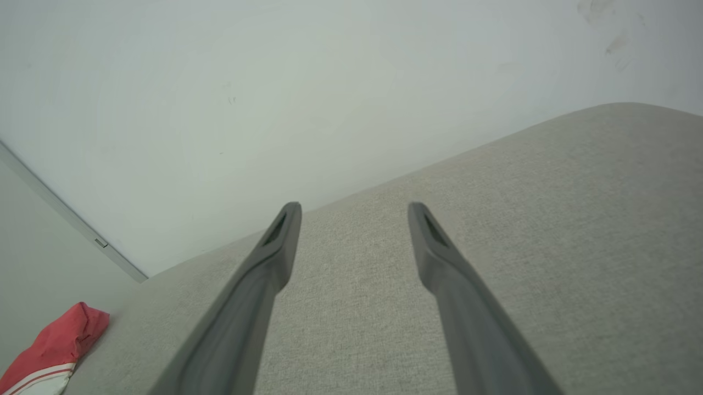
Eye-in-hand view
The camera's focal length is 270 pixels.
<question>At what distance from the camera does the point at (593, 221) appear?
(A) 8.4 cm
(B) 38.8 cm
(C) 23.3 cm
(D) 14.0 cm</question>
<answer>(C)</answer>
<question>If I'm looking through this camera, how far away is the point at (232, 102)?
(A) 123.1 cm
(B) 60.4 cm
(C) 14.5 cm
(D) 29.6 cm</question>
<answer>(B)</answer>
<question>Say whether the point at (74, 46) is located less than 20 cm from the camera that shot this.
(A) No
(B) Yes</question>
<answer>(A)</answer>
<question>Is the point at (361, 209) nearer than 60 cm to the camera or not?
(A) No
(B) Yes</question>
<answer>(B)</answer>
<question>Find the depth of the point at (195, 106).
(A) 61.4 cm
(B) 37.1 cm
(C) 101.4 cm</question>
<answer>(A)</answer>
